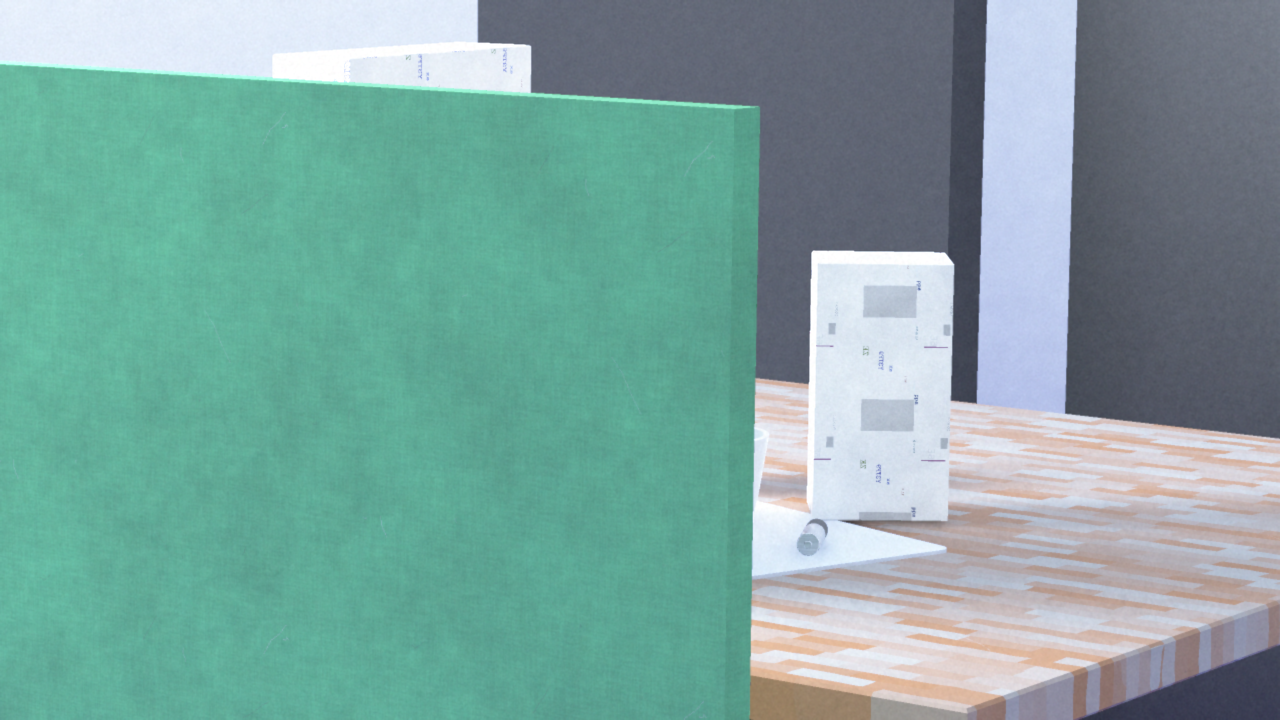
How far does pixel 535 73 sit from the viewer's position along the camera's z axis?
4.17 metres

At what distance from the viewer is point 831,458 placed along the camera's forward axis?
7.473 feet

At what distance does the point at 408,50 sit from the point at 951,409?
792mm

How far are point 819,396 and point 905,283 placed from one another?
9.1 centimetres

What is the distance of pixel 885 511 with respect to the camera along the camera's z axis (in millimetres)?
2282

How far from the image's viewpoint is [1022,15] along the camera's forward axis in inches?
243.68

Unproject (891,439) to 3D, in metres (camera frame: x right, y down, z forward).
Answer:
(0.162, 0.051, 2.276)

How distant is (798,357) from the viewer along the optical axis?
157.16 inches

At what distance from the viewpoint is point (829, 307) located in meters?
2.26

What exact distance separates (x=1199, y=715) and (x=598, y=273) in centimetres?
244.4

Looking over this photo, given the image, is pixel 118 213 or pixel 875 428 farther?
pixel 875 428

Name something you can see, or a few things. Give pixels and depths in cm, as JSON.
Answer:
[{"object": "box", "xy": [880, 386], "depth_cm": 227.1}]

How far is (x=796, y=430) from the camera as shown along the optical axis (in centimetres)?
266.4

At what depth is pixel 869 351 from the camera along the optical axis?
7.441ft

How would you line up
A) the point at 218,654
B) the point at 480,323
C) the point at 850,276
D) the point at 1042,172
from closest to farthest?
the point at 480,323 → the point at 218,654 → the point at 850,276 → the point at 1042,172

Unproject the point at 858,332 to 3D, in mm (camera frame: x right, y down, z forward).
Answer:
(140, -18, 2266)

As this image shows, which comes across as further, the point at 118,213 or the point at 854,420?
the point at 854,420

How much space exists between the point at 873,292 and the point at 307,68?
42.3 centimetres
